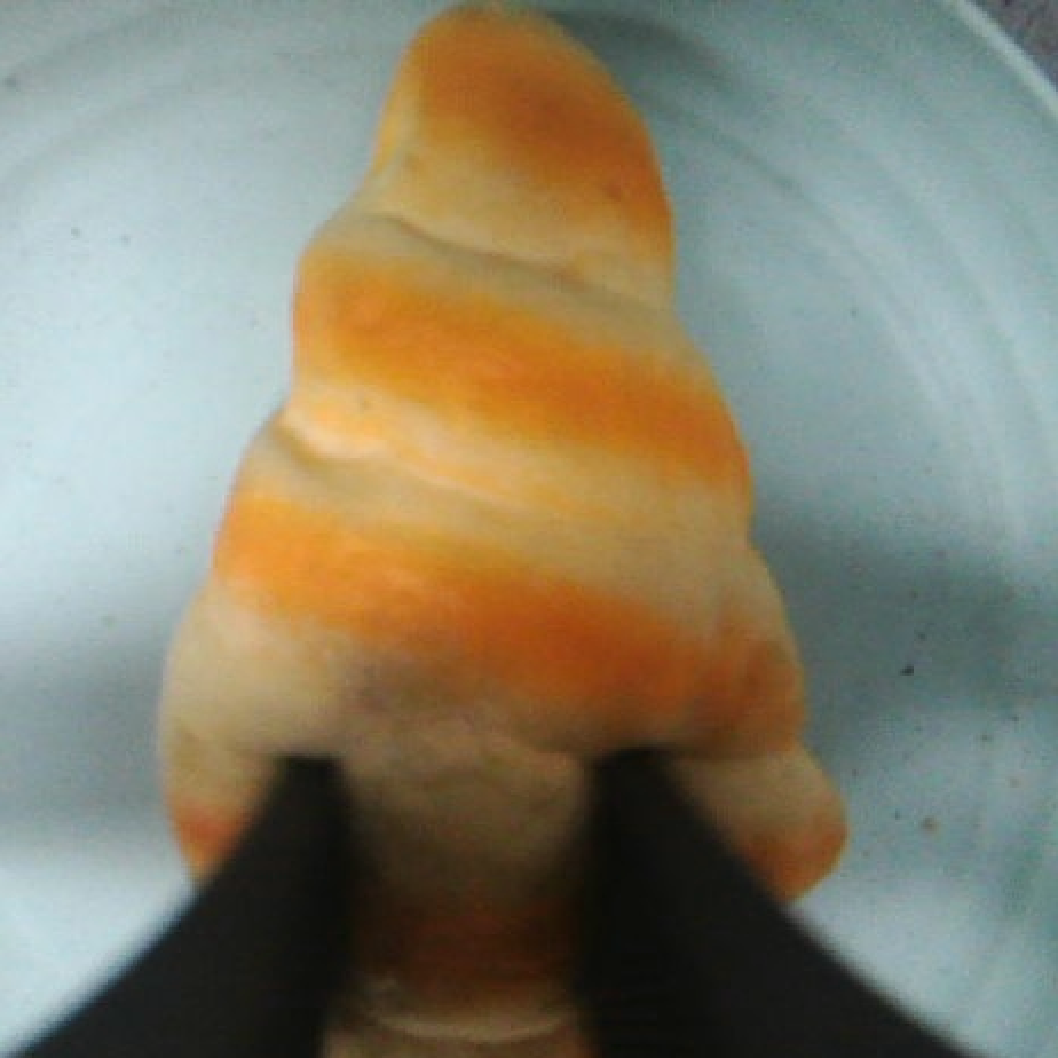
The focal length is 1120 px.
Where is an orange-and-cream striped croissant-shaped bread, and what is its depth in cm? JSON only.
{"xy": [491, 578], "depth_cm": 10.1}
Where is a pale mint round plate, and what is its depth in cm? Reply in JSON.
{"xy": [28, 218], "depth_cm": 12.9}
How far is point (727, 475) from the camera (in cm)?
11.5
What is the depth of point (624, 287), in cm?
11.4
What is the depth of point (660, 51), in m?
0.136
